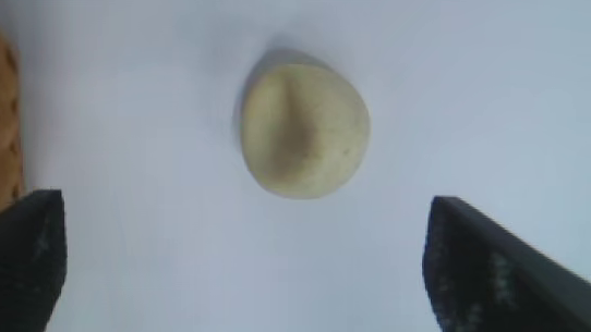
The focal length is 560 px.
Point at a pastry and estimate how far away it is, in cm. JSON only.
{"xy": [304, 128], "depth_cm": 27.3}
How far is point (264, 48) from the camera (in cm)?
27.8
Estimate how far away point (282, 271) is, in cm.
28.6
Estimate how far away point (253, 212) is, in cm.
28.7
